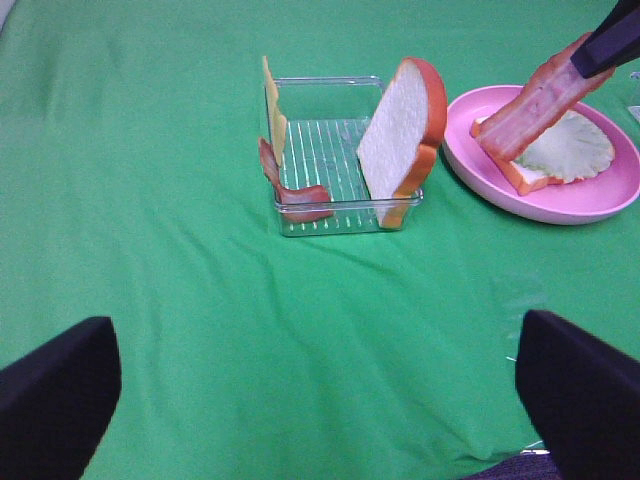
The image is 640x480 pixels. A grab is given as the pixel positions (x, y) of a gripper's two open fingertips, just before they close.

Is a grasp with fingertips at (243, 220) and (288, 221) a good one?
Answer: No

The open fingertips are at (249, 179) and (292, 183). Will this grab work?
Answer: Yes

